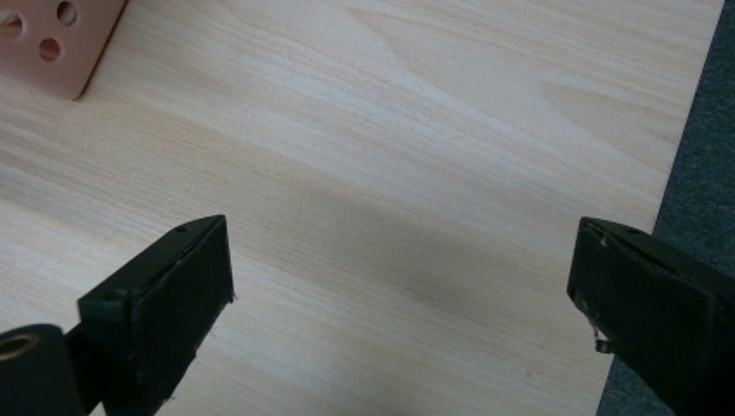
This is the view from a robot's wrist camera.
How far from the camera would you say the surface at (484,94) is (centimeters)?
about 15.5 cm
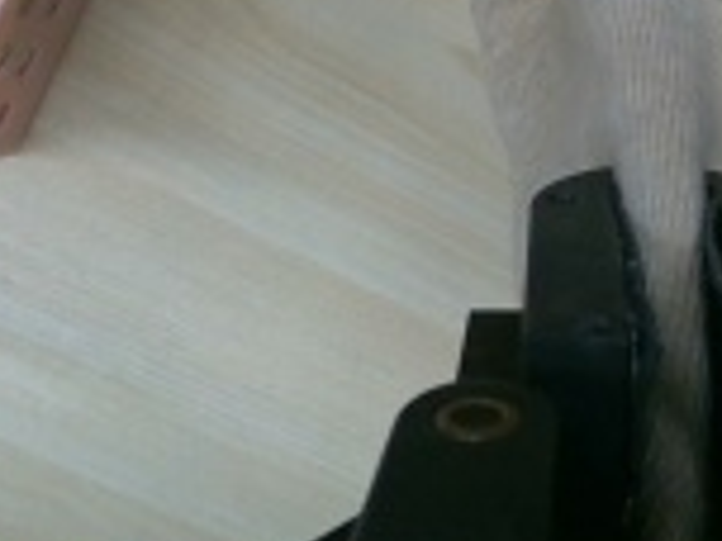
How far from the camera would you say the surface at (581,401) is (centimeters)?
about 7.8 cm
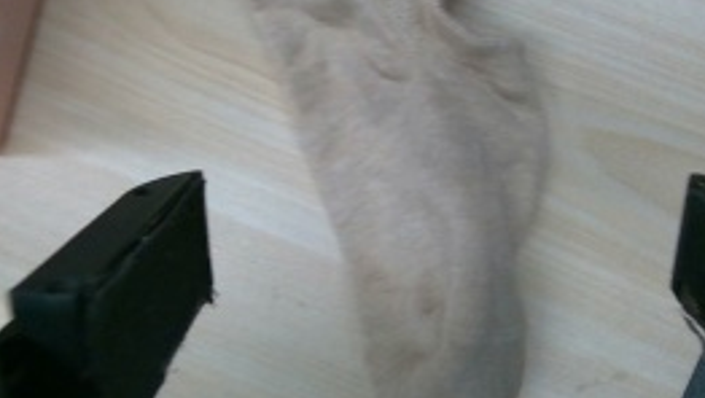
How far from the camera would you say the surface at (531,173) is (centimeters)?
about 17.7 cm
